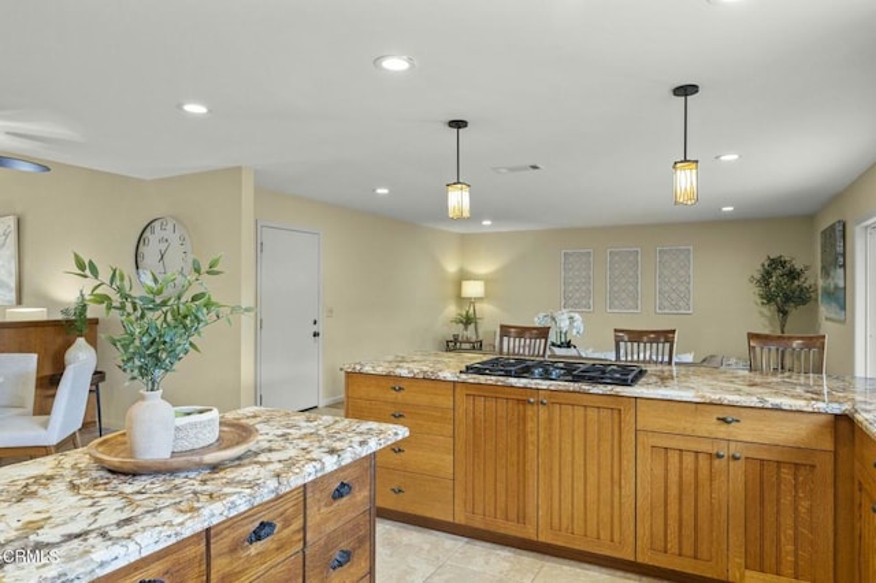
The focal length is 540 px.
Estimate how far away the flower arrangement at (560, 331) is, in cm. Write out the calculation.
Opposite edges: (535, 322), (583, 322)
Real size ~ 32.9 cm
Size in the image = 583 - 535 = 48 px
Depth = focal length * real size / size in the image = 540 * 32.9 / 48 = 370.1 cm
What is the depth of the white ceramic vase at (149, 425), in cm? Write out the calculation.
Opposite edges: (149, 391), (149, 460)
Real size ~ 16.3 cm
Size in the image = 460 - 391 = 69 px
Depth = focal length * real size / size in the image = 540 * 16.3 / 69 = 127.6 cm
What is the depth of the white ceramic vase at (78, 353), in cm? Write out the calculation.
Opposite edges: (64, 356), (97, 356)
Real size ~ 27.8 cm
Size in the image = 97 - 64 = 33 px
Depth = focal length * real size / size in the image = 540 * 27.8 / 33 = 454.9 cm
